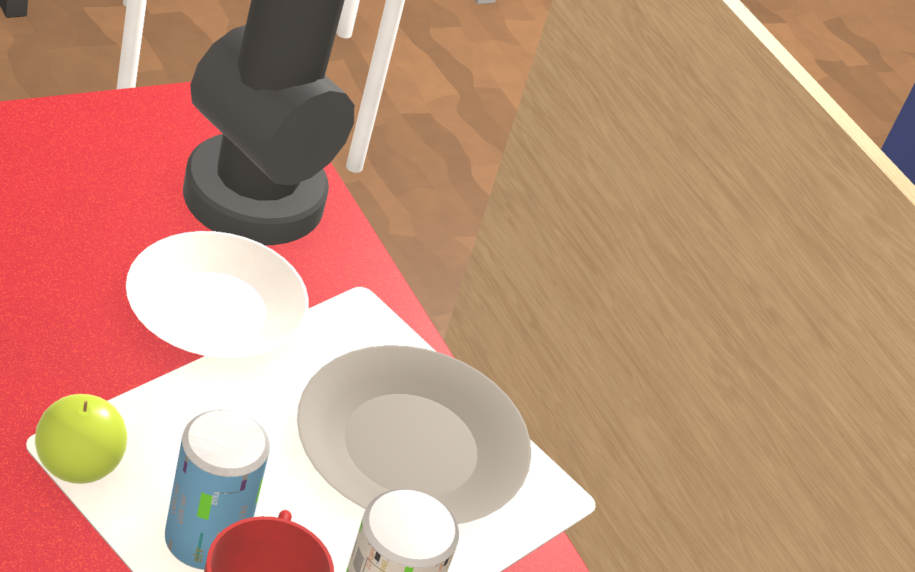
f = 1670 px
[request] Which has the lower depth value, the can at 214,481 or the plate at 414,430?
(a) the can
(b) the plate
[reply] a
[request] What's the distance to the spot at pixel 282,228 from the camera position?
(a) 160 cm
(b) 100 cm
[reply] a
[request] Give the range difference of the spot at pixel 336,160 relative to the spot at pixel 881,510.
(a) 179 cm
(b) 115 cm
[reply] b
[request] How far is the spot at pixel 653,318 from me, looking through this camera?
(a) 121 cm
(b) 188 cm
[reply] b
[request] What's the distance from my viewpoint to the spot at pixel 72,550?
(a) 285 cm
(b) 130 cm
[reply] b
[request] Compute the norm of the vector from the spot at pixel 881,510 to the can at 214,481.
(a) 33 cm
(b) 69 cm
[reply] b
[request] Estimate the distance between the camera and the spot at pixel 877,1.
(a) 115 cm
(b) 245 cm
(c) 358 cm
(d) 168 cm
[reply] c
